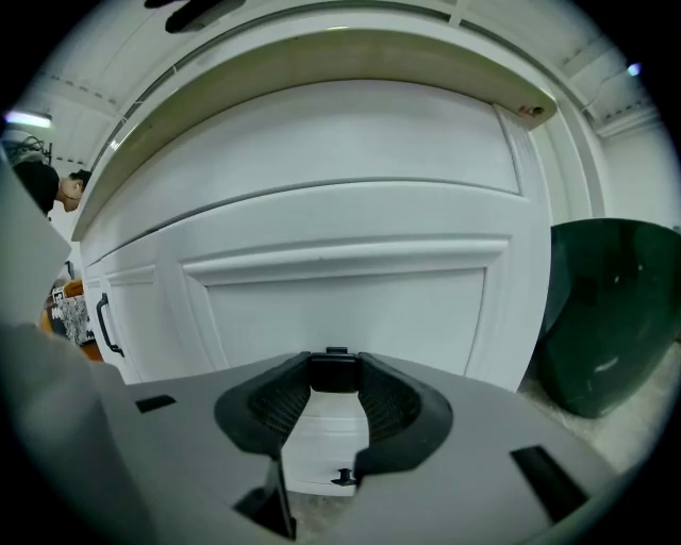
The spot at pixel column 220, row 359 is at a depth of 4.5 inches.
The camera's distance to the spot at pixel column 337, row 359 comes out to 4.0 inches.
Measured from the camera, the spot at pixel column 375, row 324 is 4.0 inches away.
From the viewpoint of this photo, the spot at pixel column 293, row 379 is 3.3 inches away.
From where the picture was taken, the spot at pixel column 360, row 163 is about 3.2 inches away.
